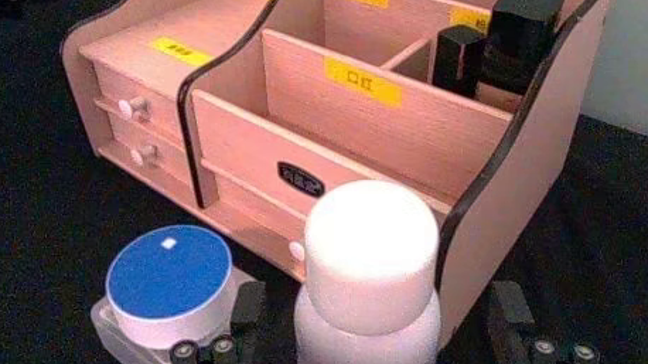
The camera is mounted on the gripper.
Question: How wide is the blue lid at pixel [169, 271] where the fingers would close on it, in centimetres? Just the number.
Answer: 5.3

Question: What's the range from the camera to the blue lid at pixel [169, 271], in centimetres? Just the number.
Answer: 24.4

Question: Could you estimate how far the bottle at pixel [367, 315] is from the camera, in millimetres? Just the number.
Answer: 140

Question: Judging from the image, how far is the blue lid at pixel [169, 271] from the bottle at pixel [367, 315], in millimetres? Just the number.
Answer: 135

